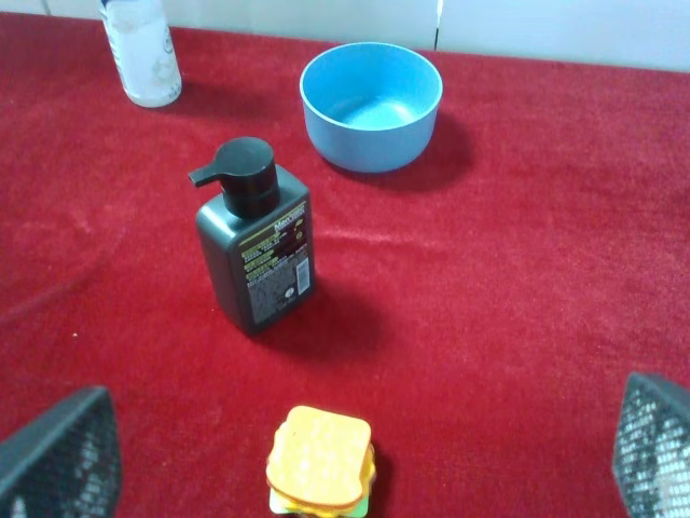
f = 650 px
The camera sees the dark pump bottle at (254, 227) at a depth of 0.362 m.
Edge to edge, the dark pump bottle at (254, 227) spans 0.067 m.
